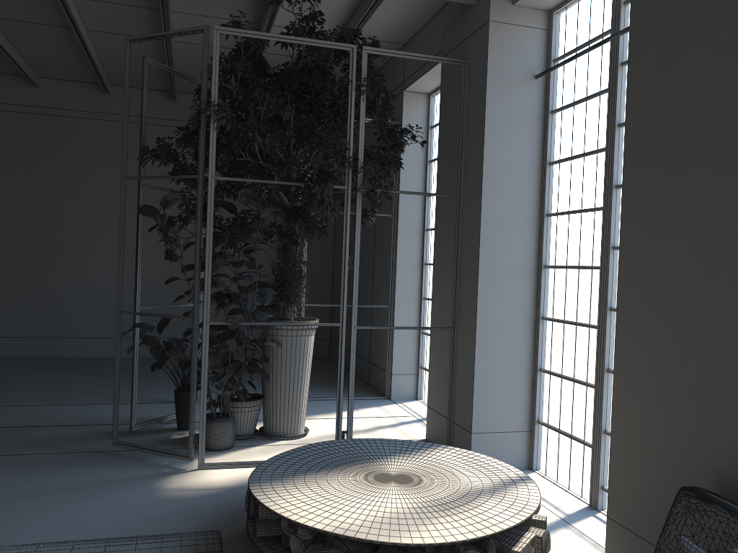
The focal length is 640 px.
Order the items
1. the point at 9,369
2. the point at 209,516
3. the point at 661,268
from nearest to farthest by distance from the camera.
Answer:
the point at 661,268, the point at 209,516, the point at 9,369

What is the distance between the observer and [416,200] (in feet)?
25.7

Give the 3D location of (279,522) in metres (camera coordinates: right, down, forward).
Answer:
(-0.48, 1.32, 3.42)

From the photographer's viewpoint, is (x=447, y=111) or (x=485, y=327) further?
(x=447, y=111)

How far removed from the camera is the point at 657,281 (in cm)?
316

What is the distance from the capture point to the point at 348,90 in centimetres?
549

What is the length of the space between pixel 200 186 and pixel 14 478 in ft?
8.18

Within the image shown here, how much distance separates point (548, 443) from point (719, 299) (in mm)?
2613

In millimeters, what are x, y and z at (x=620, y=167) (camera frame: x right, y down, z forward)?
(1710, -741, 4340)

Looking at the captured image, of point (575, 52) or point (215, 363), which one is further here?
point (215, 363)

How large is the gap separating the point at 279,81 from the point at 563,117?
2373 mm

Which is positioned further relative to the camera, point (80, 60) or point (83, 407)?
point (80, 60)

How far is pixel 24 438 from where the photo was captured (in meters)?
5.58

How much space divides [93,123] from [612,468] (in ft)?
30.7

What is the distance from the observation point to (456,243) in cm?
546

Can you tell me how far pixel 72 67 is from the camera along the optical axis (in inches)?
363

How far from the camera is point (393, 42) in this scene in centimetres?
767

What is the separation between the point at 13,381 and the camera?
8.02 metres

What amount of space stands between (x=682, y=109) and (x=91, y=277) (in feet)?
30.3

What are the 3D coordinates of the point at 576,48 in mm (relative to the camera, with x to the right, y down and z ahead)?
(1579, -1738, 4870)

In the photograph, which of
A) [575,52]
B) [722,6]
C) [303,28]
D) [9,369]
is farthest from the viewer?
[9,369]

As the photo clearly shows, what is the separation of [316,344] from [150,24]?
5753mm

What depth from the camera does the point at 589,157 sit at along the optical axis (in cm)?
469
